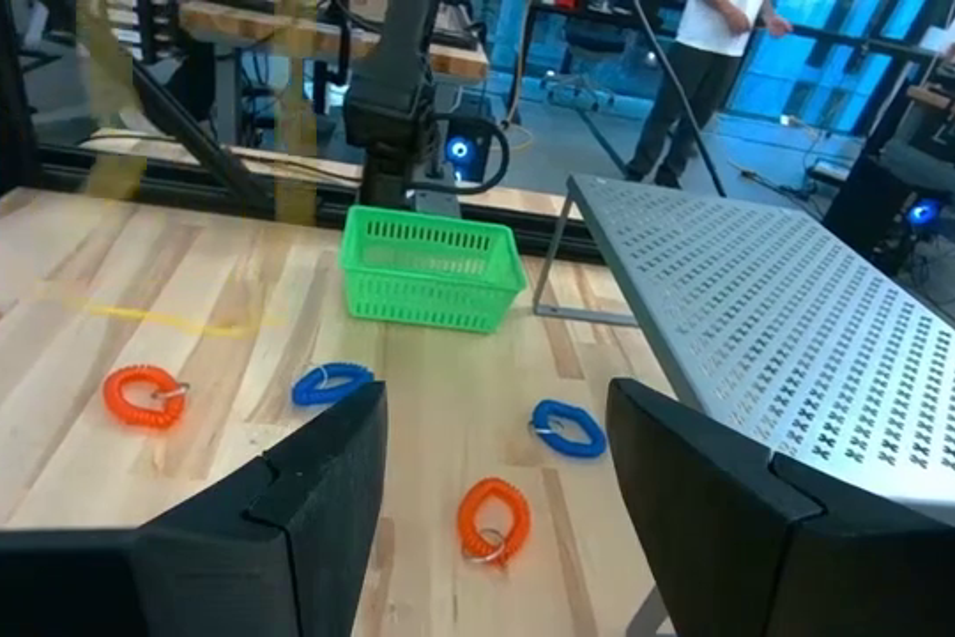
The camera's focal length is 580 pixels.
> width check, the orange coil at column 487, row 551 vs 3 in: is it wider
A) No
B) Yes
A
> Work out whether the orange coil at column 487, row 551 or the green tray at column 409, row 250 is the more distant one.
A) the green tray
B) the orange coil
A
